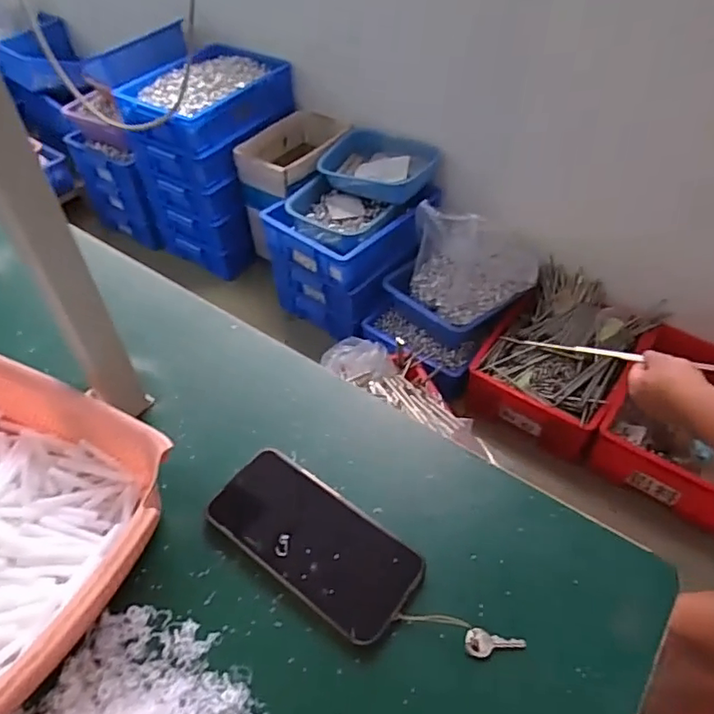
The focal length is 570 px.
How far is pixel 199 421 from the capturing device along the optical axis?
50.0cm

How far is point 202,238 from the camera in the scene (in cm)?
160.2

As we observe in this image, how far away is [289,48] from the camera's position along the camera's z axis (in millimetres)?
2150

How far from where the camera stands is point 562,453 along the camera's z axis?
1227 mm

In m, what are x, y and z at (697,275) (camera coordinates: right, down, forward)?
(0.750, -0.181, 1.248)

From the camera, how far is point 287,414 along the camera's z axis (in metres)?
0.501

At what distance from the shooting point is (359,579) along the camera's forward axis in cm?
39.7

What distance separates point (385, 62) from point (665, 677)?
2119 millimetres

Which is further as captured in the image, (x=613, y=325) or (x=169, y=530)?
(x=613, y=325)

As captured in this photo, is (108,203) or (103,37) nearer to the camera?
(108,203)

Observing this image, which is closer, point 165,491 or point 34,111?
point 165,491

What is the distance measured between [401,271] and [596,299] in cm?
47.6

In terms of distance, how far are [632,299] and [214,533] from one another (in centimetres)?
122.4

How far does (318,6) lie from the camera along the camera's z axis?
207.4 centimetres

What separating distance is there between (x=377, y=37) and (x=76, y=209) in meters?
1.235

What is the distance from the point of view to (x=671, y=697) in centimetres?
58.6

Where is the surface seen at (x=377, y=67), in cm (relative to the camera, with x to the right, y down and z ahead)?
(7.7, -110.2, 215.7)

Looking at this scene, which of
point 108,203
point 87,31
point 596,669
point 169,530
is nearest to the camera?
point 596,669

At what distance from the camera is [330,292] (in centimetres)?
141.1

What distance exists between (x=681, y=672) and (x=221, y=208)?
4.558 feet

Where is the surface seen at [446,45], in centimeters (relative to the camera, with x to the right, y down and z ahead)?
(31.7, -110.4, 200.7)

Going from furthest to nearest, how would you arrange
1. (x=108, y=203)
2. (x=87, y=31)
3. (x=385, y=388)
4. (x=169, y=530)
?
1. (x=87, y=31)
2. (x=108, y=203)
3. (x=385, y=388)
4. (x=169, y=530)

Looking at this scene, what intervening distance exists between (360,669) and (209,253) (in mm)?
1428
